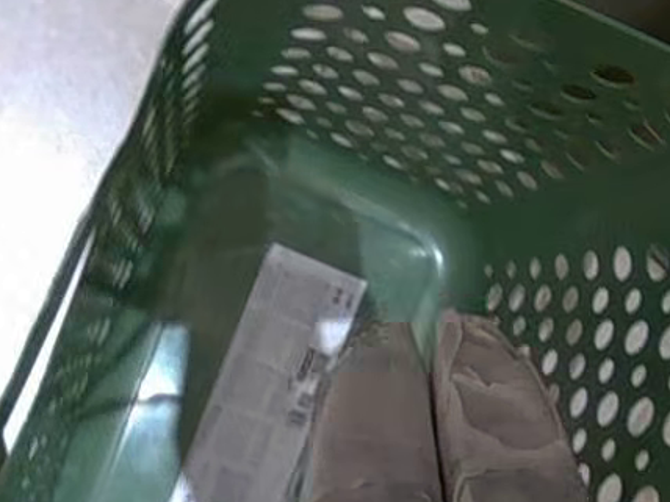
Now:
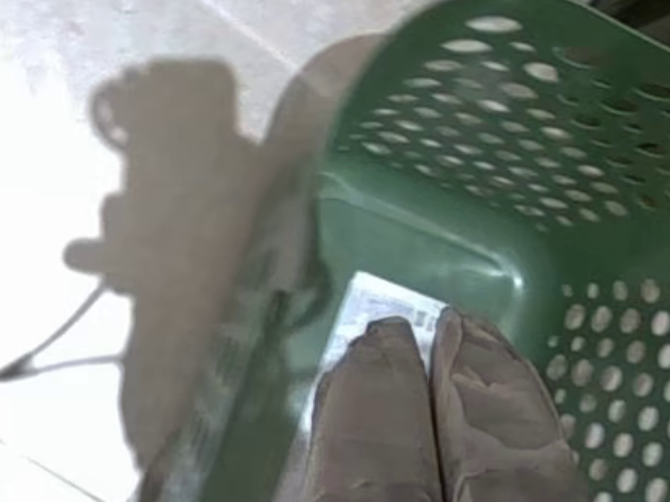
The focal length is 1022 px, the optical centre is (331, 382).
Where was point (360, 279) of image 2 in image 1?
[276, 252]
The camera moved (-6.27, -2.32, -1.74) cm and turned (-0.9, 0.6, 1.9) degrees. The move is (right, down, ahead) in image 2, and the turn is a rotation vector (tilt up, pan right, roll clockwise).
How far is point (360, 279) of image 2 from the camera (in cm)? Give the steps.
Match in image 1: (276, 252)
Lens distortion: small
Without the rotation = (276, 252) rotated by (0.9, -0.6, -1.9) degrees = (261, 238)
Shift in x = 261 - 360 = -99 px
Pixels from centre = 261 - 331 = -70 px
Depth = (focal length * move right - pixels from centre * move ahead) / shift = (1022 * (-6.27) - (-70) * (-1.74)) / (-99) = (-6407.94 - 121.8) / (-99) = -6529.74 / (-99) = 66.0 cm
